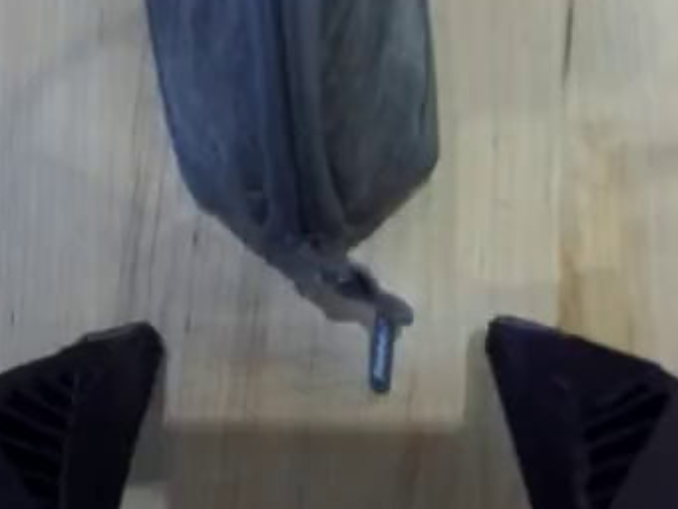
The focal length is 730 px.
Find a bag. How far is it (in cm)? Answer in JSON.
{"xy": [291, 22], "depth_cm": 13.8}
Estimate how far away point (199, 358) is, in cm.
21.8
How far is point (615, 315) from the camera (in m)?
0.233
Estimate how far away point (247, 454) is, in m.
0.218
